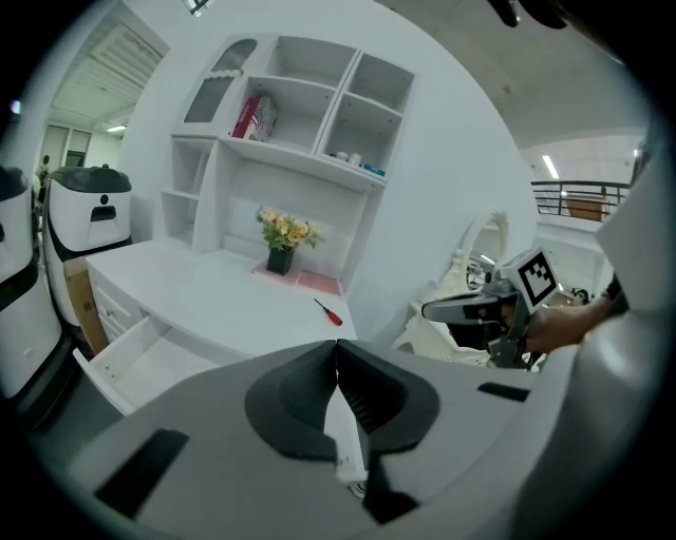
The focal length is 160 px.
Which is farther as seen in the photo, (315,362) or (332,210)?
(332,210)

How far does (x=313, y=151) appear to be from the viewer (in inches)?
20.08

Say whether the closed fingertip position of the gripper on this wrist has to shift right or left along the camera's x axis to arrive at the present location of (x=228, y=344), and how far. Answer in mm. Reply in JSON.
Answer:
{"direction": "left", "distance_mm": 244}

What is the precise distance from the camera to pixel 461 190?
0.833m

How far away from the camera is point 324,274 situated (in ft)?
2.944

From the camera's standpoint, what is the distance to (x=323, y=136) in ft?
1.655

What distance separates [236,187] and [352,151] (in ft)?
2.106

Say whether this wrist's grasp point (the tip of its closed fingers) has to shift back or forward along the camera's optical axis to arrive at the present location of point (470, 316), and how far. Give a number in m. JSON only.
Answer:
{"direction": "forward", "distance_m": 0.055}

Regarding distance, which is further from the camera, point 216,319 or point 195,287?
point 195,287

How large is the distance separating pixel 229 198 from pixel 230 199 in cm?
1.2

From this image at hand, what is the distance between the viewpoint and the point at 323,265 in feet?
2.895

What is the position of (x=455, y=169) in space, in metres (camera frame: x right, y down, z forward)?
(0.774, -0.634, 0.792)

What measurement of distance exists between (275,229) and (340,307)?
15.61 inches

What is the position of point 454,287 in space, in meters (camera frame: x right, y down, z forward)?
(0.842, 0.149, 0.977)

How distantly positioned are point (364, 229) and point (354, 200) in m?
0.213

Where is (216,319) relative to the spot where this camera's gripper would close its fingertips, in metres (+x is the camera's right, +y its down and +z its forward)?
(-0.312, 0.080, 0.226)

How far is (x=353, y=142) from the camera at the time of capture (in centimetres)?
69.6

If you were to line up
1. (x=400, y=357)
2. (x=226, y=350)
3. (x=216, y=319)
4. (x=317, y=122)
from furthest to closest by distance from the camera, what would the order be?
1. (x=317, y=122)
2. (x=216, y=319)
3. (x=226, y=350)
4. (x=400, y=357)

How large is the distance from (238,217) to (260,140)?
41.5 cm

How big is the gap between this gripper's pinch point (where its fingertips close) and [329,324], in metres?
0.412

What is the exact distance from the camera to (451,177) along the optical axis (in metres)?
0.807

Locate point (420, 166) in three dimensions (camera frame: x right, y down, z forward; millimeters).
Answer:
(496, -592, 779)

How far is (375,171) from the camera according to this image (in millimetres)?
544

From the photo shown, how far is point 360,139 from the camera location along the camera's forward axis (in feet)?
2.271

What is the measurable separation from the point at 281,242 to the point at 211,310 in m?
0.338

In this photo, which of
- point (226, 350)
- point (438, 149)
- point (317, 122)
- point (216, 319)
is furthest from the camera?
point (438, 149)

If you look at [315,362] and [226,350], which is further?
[226,350]
